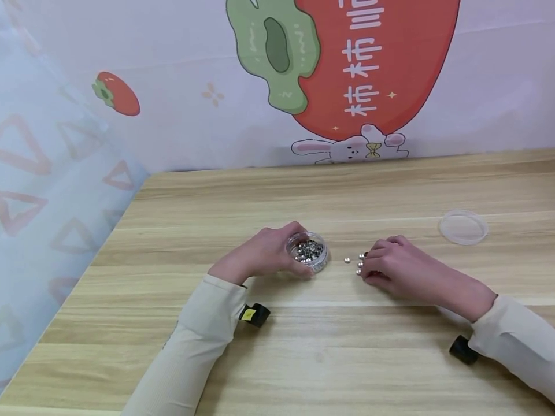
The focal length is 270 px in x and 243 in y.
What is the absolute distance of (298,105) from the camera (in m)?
0.493

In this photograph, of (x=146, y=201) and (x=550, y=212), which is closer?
(x=550, y=212)

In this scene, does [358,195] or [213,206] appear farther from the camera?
[213,206]

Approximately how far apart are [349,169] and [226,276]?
1.258 feet

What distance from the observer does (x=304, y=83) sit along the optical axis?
45.9 centimetres

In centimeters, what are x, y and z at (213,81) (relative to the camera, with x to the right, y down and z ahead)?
(-11.1, -25.2, 50.6)

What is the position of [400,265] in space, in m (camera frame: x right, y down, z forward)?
(0.150, 0.078, 0.314)

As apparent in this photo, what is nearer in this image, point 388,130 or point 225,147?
point 388,130

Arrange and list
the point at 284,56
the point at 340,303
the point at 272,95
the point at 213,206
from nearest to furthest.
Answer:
the point at 340,303 → the point at 284,56 → the point at 272,95 → the point at 213,206

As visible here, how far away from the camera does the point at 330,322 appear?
14.76 inches

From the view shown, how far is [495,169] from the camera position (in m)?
0.485

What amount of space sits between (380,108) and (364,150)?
106mm

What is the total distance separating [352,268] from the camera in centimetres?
42.4

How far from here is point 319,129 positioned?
0.521 meters

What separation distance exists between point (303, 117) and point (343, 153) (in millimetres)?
122

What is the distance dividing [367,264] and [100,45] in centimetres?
58.6

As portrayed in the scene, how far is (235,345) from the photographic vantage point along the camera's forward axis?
38.6 cm

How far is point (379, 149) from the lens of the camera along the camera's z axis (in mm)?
545

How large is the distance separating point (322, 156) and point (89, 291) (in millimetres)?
506

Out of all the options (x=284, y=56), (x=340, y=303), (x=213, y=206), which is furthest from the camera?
(x=213, y=206)

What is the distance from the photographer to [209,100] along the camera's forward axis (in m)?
0.536

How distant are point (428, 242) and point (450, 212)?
0.268 ft

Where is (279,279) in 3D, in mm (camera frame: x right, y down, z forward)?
(4, 129, 446)
